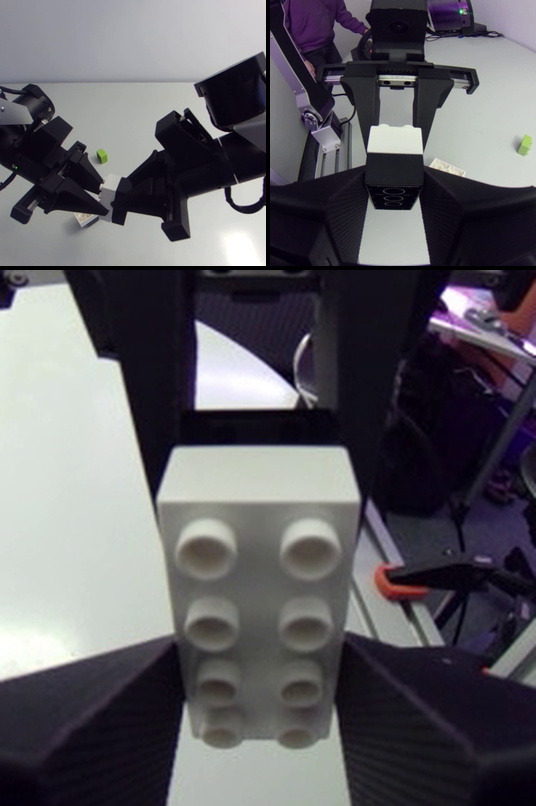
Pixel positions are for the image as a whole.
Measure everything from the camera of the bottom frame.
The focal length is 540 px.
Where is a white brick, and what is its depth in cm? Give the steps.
Pixel: (261, 591)
Endpoints: (171, 596), (349, 596)
Apparent size = 349 - 171 = 178 px
Physical size ~ 3.0 cm
Depth = focal length * physical size / apparent size = 540 * 3.0 / 178 = 9.1 cm
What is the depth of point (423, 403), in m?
1.71
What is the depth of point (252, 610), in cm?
9.0
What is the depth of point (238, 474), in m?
0.09
